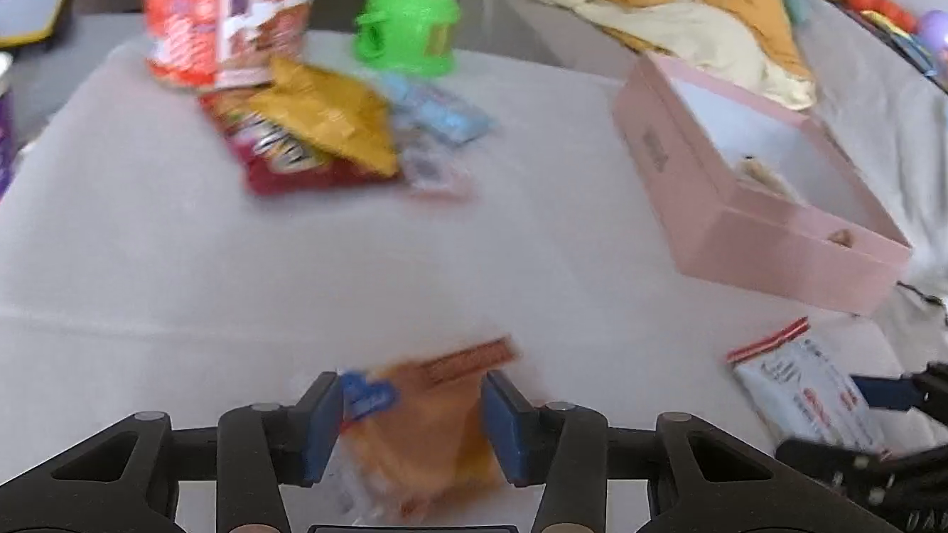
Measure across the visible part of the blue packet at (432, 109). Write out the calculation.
True size ≈ 7.3 cm
Edges: (379, 79), (480, 136)
Size in pixels = √((480 - 379)² + (136 - 79)²) = 116 px
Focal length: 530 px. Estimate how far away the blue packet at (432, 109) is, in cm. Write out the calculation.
Distance = focal length · true size / size in pixels = 530 · 7.3 / 116 = 33.4 cm
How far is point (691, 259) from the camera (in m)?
0.278
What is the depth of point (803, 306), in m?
0.288
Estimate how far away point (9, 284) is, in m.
0.183
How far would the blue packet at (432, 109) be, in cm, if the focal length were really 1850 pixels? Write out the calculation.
Distance = focal length · true size / size in pixels = 1850 · 7.3 / 116 = 116.4 cm
